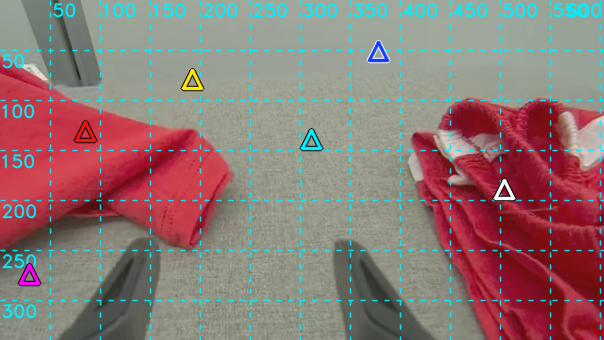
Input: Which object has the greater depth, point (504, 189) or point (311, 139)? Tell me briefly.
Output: Point (311, 139) is further away.
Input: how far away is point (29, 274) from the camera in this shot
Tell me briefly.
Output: I'd estimate 18.3 cm.
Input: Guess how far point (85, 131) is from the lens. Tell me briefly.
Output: Roughly 22.1 cm.
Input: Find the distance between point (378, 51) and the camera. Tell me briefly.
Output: 71.3 cm, roughly.
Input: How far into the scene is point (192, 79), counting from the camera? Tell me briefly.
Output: 68.0 cm.
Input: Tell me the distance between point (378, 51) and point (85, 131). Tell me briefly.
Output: About 56.3 cm apart.
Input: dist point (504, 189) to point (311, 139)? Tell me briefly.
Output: 11.4 cm or so.
